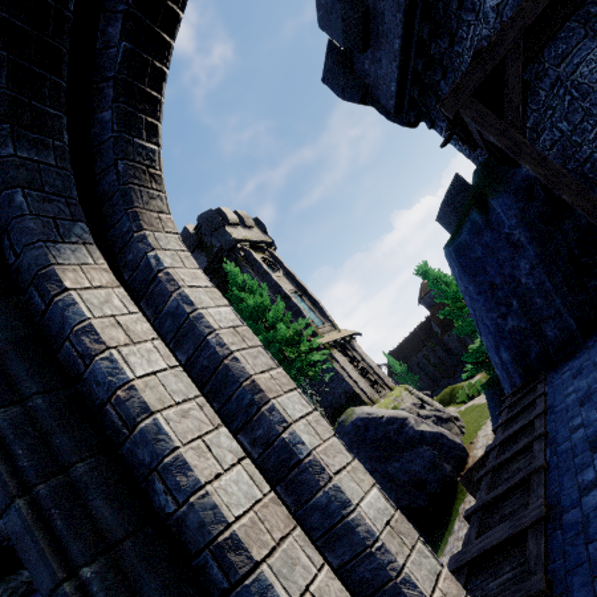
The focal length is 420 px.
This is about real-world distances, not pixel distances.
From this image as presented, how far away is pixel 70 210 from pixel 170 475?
86 cm

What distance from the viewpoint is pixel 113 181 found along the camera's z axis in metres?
1.51

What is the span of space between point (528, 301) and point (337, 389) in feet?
74.3

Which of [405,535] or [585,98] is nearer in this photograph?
[405,535]

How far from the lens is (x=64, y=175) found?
1.35 meters

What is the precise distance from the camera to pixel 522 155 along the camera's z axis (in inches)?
294

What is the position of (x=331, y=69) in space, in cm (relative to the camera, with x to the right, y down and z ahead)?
(116, -786, 1496)

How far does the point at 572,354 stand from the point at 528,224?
277cm

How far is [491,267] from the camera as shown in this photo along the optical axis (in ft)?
30.4

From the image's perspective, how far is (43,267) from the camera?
117 centimetres

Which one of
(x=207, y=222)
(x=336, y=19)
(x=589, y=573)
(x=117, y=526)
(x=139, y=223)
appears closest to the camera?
(x=117, y=526)

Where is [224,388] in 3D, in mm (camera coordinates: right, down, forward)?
(-226, 281, 1319)

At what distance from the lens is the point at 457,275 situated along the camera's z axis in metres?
10.8

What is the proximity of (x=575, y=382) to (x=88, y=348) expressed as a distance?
7.15m

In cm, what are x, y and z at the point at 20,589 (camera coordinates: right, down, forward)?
(-73, 77, 112)

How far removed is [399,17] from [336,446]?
12566mm

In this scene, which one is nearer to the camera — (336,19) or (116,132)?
(116,132)

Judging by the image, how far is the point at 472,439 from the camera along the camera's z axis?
82.1 ft

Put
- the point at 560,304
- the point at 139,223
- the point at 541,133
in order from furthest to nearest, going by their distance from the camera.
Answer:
1. the point at 541,133
2. the point at 560,304
3. the point at 139,223

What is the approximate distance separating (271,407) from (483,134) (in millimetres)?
9119

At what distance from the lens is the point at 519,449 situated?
210 inches

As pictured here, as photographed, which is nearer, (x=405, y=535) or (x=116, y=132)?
(x=405, y=535)

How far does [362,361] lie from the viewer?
108ft
